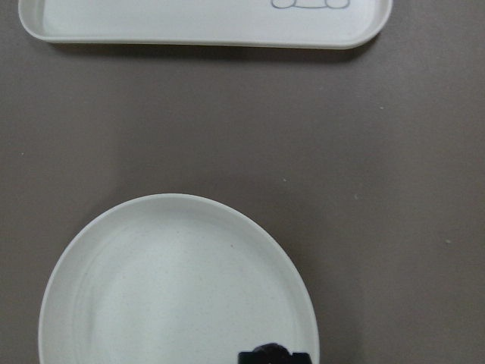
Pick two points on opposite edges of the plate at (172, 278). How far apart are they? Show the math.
Physical size ≈ 18.0 cm
Edges: (49, 279), (301, 279)
Size in pixels = 301 − 49 = 252 px
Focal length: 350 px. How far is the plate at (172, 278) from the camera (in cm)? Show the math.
Distance = focal length × physical size ÷ size in pixels = 350 × 18.0 ÷ 252 = 25.0 cm
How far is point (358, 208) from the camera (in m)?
0.25
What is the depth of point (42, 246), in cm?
28.9
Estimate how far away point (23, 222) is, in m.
0.29
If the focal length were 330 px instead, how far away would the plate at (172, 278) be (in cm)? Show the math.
Distance = focal length × physical size ÷ size in pixels = 330 × 18.0 ÷ 252 = 23.6 cm
